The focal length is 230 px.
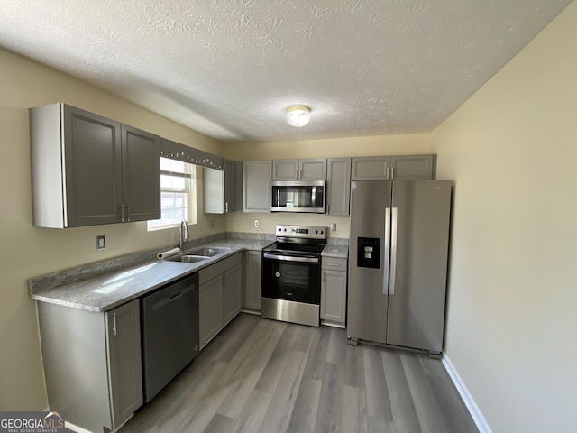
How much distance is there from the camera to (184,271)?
81.2 inches

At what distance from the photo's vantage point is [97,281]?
1812 mm

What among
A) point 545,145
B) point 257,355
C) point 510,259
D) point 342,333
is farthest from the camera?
point 342,333

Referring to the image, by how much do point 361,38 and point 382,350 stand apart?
2.84m

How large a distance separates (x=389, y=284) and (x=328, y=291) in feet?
2.50

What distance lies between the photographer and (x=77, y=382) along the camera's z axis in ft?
5.09

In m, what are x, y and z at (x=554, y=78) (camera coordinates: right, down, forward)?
(1.33, -0.69, 1.17)

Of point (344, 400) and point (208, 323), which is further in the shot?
point (208, 323)

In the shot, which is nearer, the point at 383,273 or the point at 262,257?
the point at 383,273

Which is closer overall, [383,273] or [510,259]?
[510,259]

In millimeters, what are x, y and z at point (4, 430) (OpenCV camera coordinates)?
(-1756, 1322, 1436)

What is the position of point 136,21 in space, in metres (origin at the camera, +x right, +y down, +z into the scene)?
(-0.78, -1.00, 1.19)

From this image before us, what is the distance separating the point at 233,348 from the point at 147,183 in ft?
6.20

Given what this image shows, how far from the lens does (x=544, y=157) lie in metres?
1.21

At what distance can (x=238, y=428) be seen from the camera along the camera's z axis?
1.62 meters

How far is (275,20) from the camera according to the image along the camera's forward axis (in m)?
1.17

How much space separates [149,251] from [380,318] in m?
2.59

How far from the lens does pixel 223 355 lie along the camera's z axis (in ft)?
7.82

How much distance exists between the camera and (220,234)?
3.75 m

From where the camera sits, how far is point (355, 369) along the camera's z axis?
224 cm

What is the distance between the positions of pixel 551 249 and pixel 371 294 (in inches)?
64.1

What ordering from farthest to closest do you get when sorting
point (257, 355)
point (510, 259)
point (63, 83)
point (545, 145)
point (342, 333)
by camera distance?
point (342, 333), point (257, 355), point (63, 83), point (510, 259), point (545, 145)

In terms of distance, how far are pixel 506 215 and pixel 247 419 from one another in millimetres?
2258
